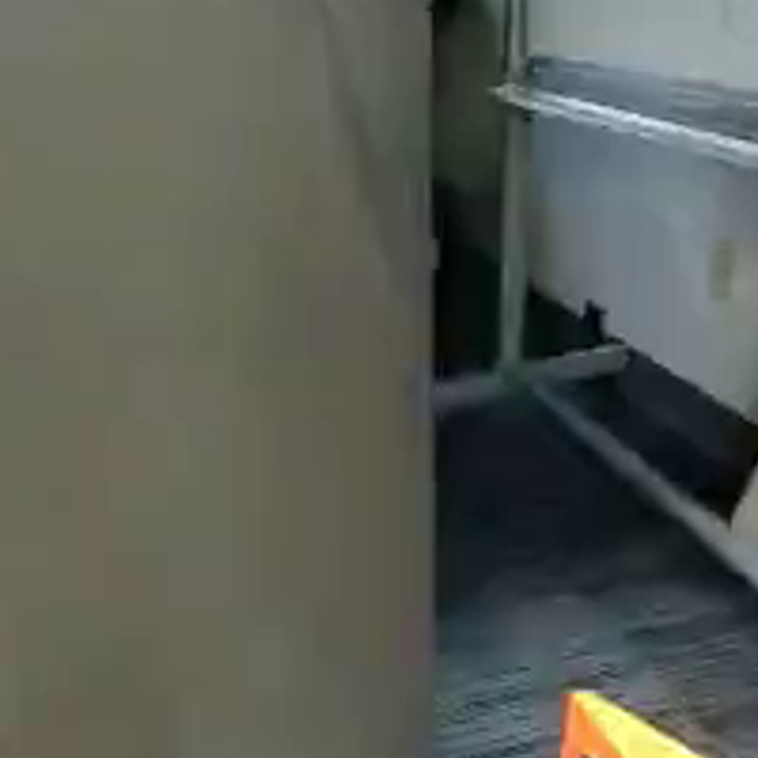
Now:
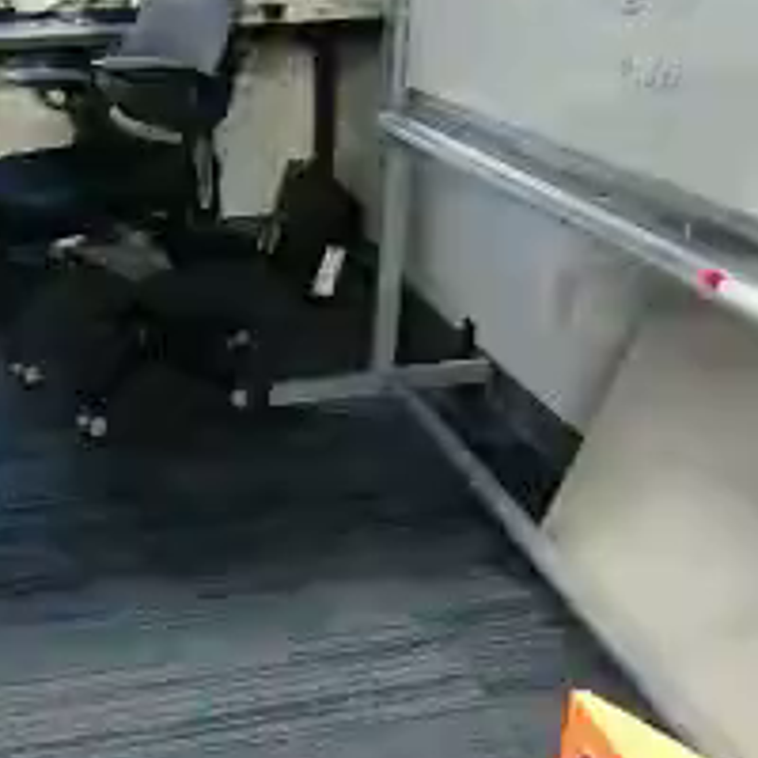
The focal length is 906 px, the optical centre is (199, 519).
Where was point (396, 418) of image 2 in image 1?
[531, 420]
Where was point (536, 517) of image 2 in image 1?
[726, 522]
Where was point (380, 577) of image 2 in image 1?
[553, 601]
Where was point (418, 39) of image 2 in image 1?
out of view
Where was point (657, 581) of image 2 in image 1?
out of view
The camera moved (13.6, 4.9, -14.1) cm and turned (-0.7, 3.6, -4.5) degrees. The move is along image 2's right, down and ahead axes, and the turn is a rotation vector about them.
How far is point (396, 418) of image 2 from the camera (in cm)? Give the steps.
Match in image 1: (531, 420)
Lens distortion: small
Without the rotation = (531, 420) rotated by (0.7, -3.6, 4.5) degrees = (475, 435)
Disparity in x = 475 − 396 = 79 px
Pixels from centre = 475 − 199 = 276 px
Depth = (focal length × move right − pixels from centre × move ahead) / disparity = (906 × 13.6 − 276 × (-14.1)) / 79 = (12321.6 − (-3891.6)) / 79 = 16213.2 / 79 = 205.2 cm
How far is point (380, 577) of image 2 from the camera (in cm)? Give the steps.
Match in image 1: (553, 601)
Lens distortion: small
Without the rotation = (553, 601) rotated by (0.7, -3.6, 4.5) degrees = (482, 613)
Disparity in x = 482 − 380 = 102 px
Pixels from centre = 482 − 199 = 283 px
Depth = (focal length × move right − pixels from centre × move ahead) / disparity = (906 × 13.6 − 283 × (-14.1)) / 102 = (12321.6 − (-3990.3)) / 102 = 16311.9 / 102 = 159.9 cm
